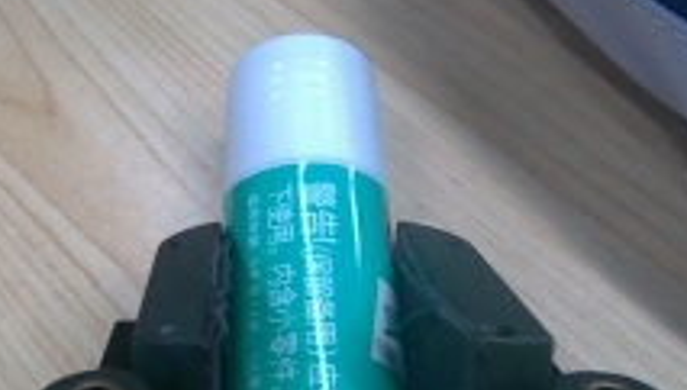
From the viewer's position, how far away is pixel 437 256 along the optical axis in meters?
0.088

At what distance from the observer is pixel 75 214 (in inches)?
4.73

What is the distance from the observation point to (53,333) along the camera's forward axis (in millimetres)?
108

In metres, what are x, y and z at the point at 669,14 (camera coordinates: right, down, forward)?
(0.045, -0.025, 0.107)

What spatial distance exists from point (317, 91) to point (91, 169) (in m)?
0.051

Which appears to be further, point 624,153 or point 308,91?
point 624,153

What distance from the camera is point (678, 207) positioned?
132mm

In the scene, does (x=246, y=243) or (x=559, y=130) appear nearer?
(x=246, y=243)

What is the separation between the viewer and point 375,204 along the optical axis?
9.3cm

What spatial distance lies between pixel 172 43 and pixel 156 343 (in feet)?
0.299

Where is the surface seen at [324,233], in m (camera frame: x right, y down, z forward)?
(-0.003, 0.005, 0.087)

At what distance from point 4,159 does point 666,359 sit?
0.119m

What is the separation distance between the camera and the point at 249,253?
3.46 inches

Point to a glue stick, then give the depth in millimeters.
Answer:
(311, 323), 81 millimeters

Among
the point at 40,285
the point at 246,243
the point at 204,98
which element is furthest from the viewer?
the point at 204,98

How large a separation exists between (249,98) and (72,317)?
0.046 meters

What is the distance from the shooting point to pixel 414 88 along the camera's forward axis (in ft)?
0.468

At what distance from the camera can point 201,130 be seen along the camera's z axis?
0.132 meters
